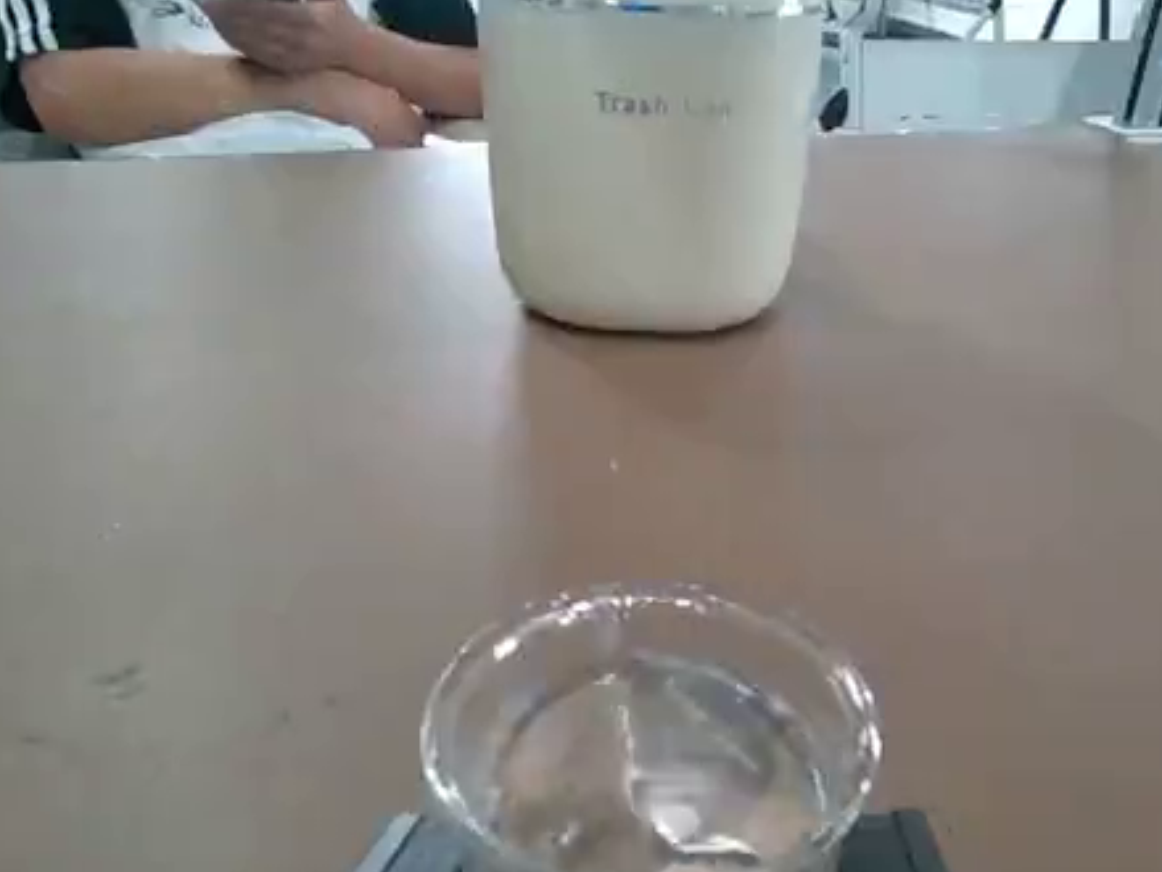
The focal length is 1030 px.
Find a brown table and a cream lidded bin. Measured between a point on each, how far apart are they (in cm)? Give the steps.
Brown table: at (1139, 492), depth ≈ 33.5 cm
Cream lidded bin: at (648, 128), depth ≈ 36.3 cm
Offset in the image plane ≈ 20.9 cm
Depth offset = 36.3 − 33.5 = 2.8 cm
Total distance = √(offset in the image plane² + depth offset²) = √(20.9² + 2.8²) = 21.1 cm
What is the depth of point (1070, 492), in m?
0.33
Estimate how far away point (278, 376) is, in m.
0.37
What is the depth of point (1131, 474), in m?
0.34
